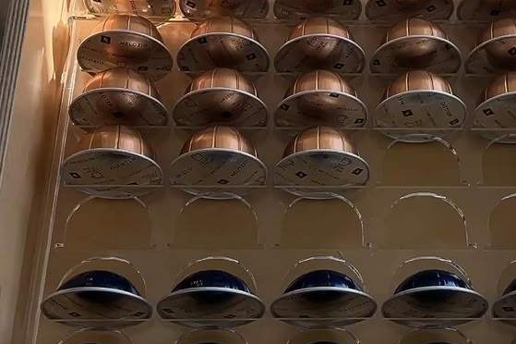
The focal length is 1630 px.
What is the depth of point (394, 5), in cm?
107.1
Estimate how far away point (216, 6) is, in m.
1.064
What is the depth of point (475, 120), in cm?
102.5
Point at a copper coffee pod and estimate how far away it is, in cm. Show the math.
Location: (113, 164)
Endpoints: (62, 164), (158, 165)
Span in pixels = √((158 − 62)² + (165 − 164)²) = 96 px
True span ≈ 5.8 cm
Depth = focal length × true span ÷ span in pixels = 1630 × 5.8 ÷ 96 = 98.5 cm
